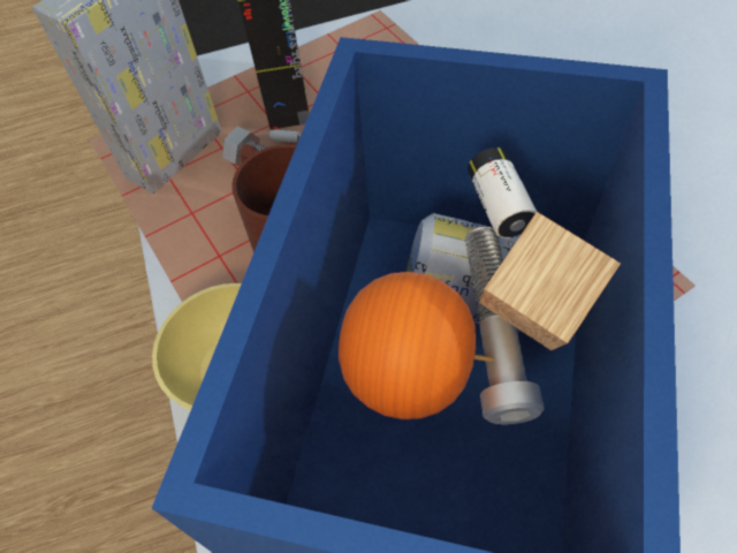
Q1. Tell me the distance between point (358, 336) and the box at (135, 81). (Unit: centimetres)
A1. 31.2 centimeters

Q2. Could you check if the block at (548, 282) is closer to the camera than 50 centimeters?
A2. yes

Q3. The battery at (501, 192) nearer to the lens than the box at (135, 81)?
A3. yes

Q4. Compute the depth of point (478, 475) in camera coordinates. (Unit: centimetres)
A4. 41.9 centimeters

Q5. camera to the bolt at (500, 342) distance pls
(Unit: centimetres)
A5. 34.0 centimeters

Q6. Give the 3D distance separating point (365, 389) and the battery at (501, 192). (Unit: centimetres)
A6. 14.0 centimeters

